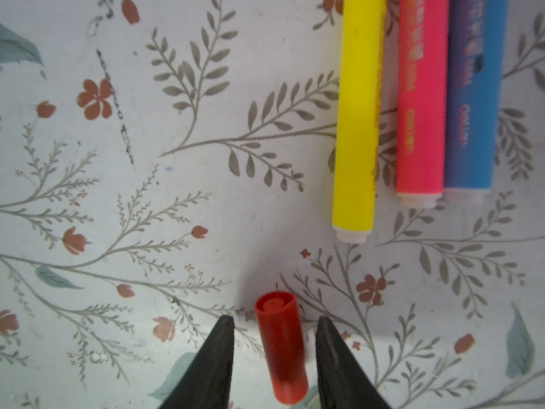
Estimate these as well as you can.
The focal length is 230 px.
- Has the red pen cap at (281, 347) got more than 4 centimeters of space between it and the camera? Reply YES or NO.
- YES.
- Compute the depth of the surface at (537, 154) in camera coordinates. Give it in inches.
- 3.6 inches.
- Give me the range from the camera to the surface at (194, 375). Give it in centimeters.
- 6.5 centimeters.
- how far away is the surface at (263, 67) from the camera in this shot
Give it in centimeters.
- 9.2 centimeters.
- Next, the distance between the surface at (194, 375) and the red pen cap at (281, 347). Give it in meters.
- 0.039 meters.
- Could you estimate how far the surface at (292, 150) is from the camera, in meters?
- 0.096 meters.
